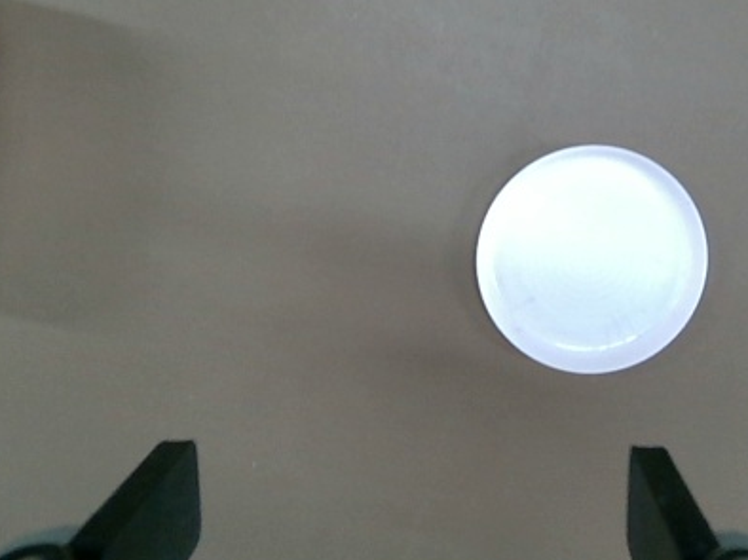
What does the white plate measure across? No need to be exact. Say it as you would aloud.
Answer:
Eighteen centimetres.
